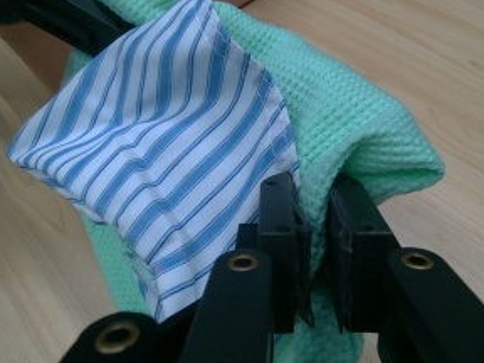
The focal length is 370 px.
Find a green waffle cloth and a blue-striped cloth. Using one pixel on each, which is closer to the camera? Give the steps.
Green waffle cloth: at (362, 140), depth ~ 8.7 cm
Blue-striped cloth: at (157, 142), depth ~ 11.2 cm
Comparison: 8.7 < 11.2
Answer: green waffle cloth
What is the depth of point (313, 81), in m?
0.10
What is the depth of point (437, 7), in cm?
32.1
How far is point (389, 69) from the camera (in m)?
0.28
